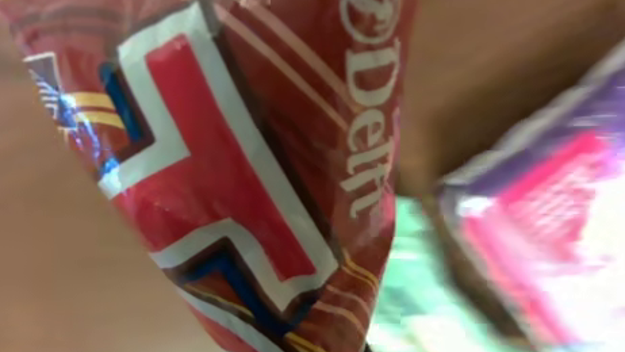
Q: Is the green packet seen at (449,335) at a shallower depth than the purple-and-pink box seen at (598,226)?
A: Nope.
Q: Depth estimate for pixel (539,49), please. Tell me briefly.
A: About 25 cm from the camera.
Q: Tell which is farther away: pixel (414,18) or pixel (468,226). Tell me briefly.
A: That would be pixel (414,18).
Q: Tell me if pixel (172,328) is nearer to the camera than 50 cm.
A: Yep.
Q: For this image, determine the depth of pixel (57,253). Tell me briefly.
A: It's about 23 cm away.
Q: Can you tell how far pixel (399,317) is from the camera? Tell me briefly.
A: Approximately 23 cm.
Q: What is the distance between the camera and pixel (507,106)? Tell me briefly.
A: 25 cm, roughly.
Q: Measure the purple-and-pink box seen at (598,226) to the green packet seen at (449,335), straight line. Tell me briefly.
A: approx 9 cm
